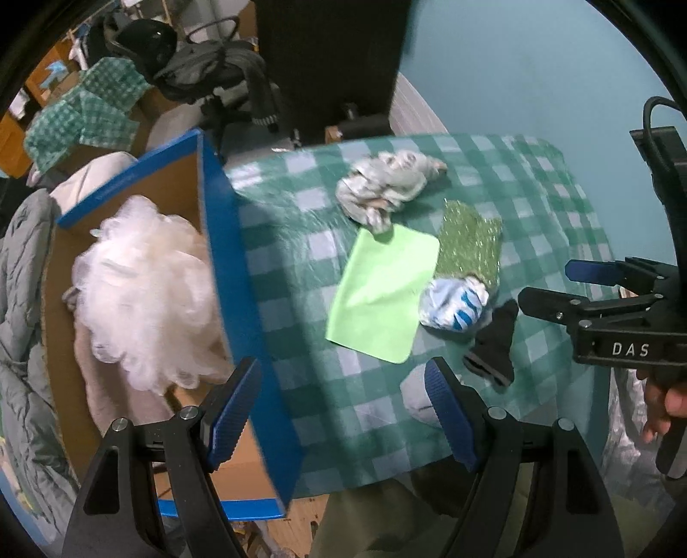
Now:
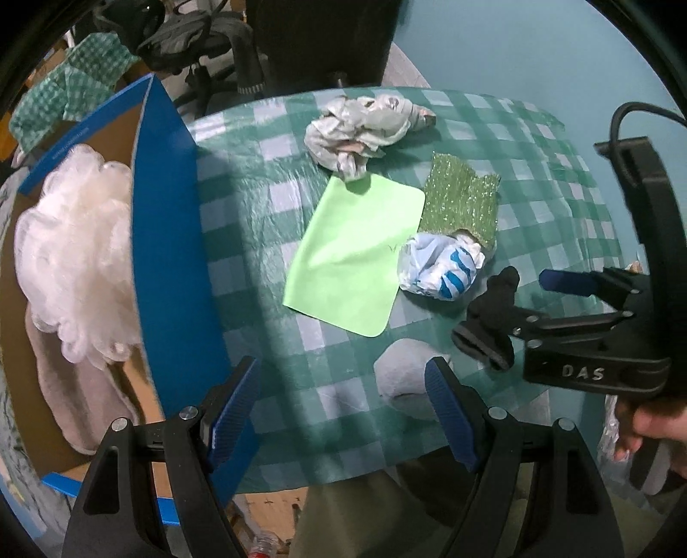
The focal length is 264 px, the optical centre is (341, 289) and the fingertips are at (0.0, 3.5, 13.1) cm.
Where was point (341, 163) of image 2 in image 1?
[369, 217]
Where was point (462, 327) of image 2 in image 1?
[471, 353]
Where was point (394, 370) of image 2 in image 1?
[417, 389]
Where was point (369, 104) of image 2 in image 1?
[391, 161]
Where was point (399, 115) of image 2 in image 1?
[416, 174]
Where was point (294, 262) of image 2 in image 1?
[334, 304]
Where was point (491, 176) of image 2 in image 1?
[494, 220]
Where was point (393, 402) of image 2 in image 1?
[418, 414]
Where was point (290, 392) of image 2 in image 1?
[331, 410]
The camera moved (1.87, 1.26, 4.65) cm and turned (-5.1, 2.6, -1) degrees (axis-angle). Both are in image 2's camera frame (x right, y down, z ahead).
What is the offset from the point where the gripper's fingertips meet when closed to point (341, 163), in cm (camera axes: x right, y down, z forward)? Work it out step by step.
Match in image 1: (369, 217)
Lens distortion: too large to triangulate
Estimated depth ≈ 20.6 cm
Right of the camera ≈ -0.1 cm
Down from the camera ≈ -10.7 cm
Offset = (right, down, depth) − fingertips = (-0.1, -10.7, 20.6) − (0.0, 3.5, 13.1) = (-0.1, -14.2, 7.5) cm
If I closed now, would that point be between the fingertips? no
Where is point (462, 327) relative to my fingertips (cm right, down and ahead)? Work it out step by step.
Match in image 1: (471, 353)
Lens distortion: too large to triangulate
Estimated depth ≈ 18.5 cm
Right of the camera ≈ 9.2 cm
Down from the camera ≈ 2.9 cm
Offset = (right, down, depth) − fingertips = (9.2, 2.9, 18.5) − (0.0, 3.5, 13.1) = (9.2, -0.6, 5.4) cm
If I closed now, would that point be between the fingertips? no
